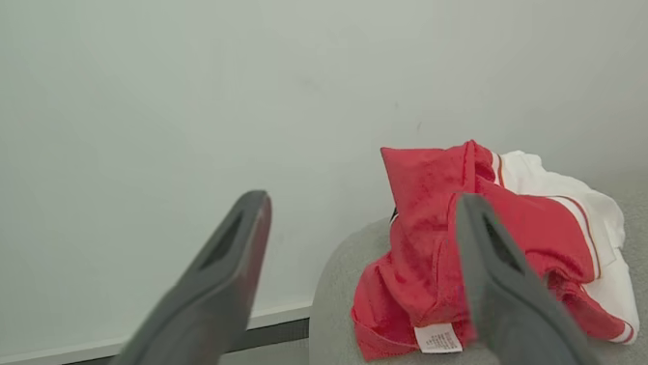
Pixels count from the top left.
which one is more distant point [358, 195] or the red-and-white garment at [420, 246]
point [358, 195]

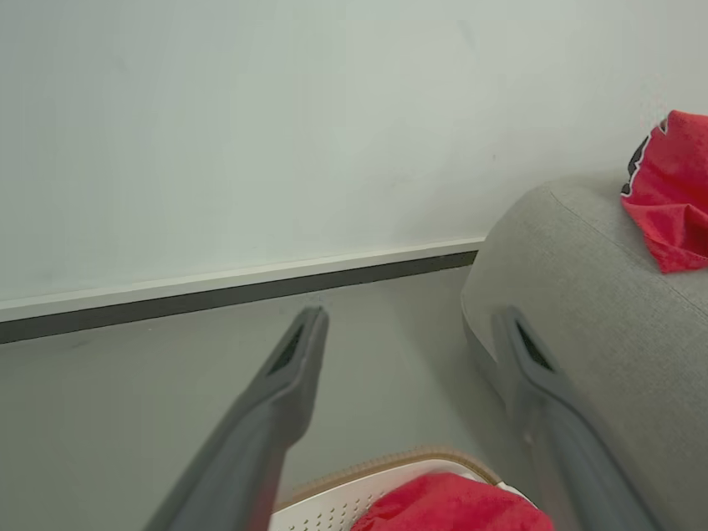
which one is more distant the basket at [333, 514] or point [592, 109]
point [592, 109]

